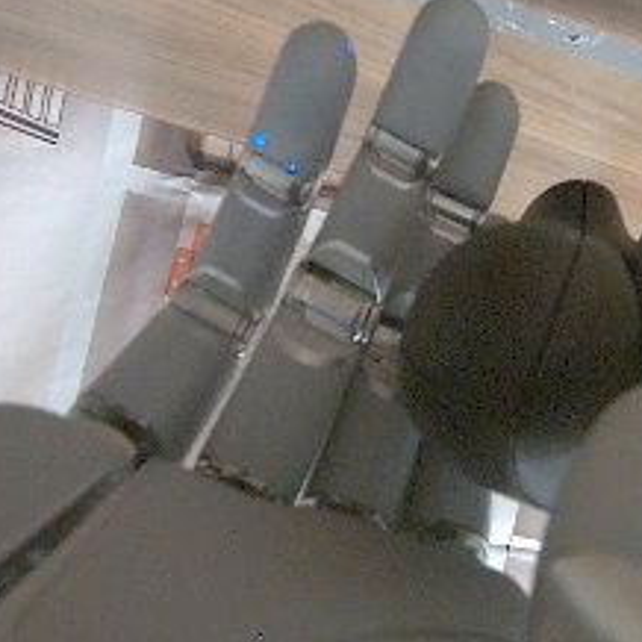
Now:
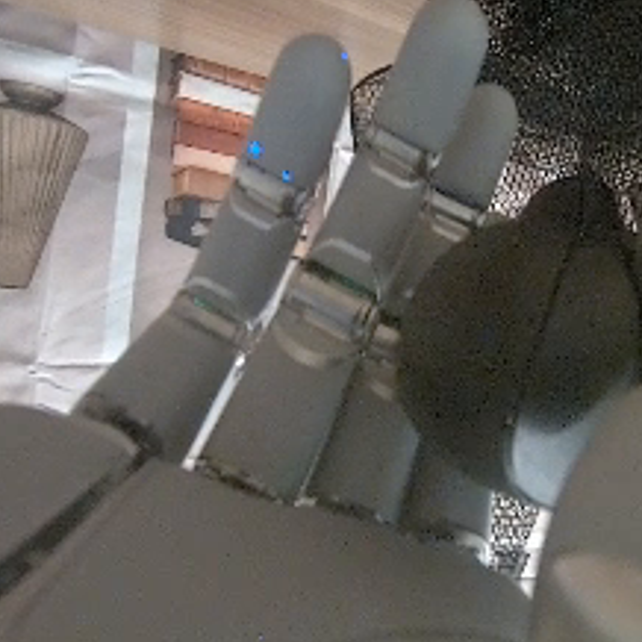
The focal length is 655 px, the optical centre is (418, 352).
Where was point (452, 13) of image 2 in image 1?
moved
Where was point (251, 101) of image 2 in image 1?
out of view
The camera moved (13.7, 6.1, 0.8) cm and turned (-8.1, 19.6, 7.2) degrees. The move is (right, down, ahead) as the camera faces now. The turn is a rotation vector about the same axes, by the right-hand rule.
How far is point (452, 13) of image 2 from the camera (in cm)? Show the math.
In image 1: it moved, so can't triangulate
Depth by eye ≈ 12.0 cm
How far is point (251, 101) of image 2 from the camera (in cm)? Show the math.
In image 1: out of view, so can't triangulate
Depth by eye ≈ 55.7 cm
